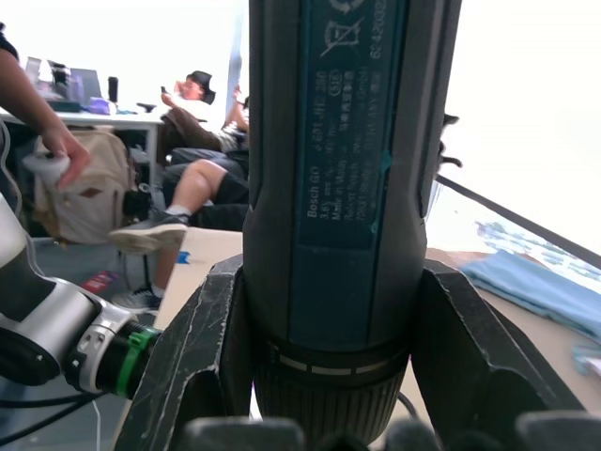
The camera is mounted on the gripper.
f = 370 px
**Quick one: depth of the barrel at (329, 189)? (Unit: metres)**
0.061 meters

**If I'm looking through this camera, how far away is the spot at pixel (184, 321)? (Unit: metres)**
0.065 meters

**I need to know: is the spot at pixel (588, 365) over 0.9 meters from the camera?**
No

